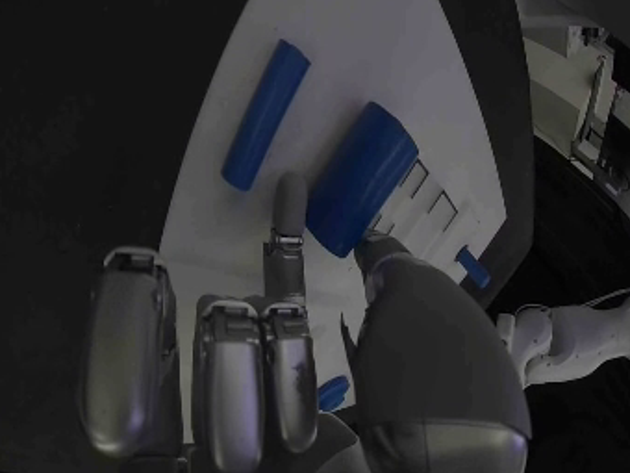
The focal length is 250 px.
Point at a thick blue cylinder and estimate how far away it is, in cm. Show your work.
Location: (288, 67)
Edge pixels: (230, 184), (296, 49)
Span in the image = √((296 - 230)² + (184 - 49)²) = 150 px
Real span ≈ 5.1 cm
Distance from the camera = focal length × real span / span in the image = 250 × 5.1 / 150 = 8.5 cm
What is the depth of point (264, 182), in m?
0.120
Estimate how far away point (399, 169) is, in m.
0.113
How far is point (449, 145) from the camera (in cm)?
16.6
